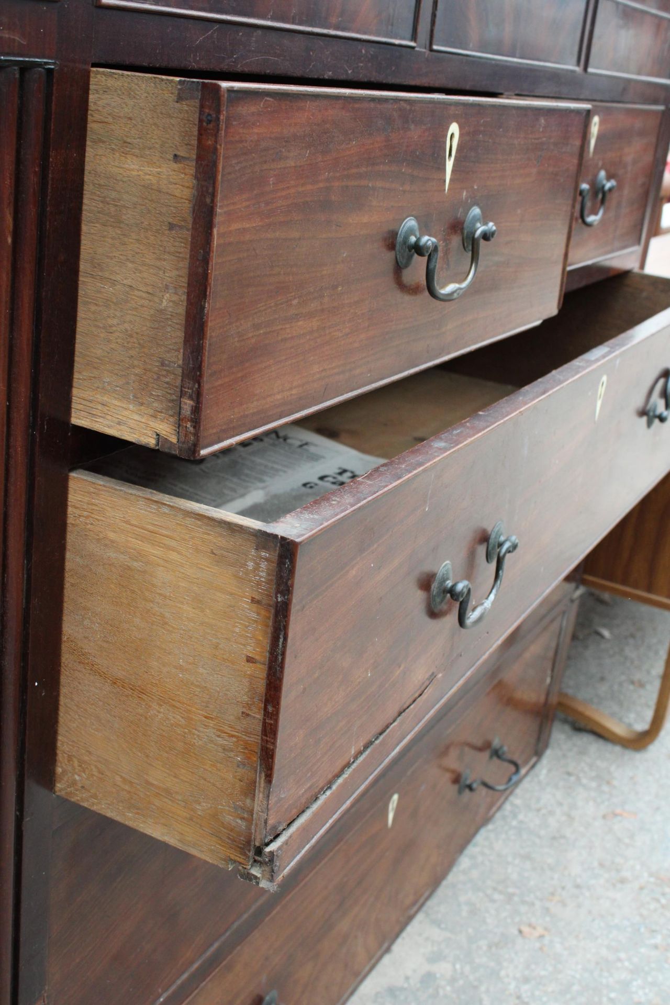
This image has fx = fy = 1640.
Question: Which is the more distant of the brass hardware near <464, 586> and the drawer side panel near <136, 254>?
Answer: the brass hardware

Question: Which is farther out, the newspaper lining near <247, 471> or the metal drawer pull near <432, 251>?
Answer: the newspaper lining

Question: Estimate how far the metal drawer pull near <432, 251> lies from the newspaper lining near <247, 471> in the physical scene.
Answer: approx. 270 mm

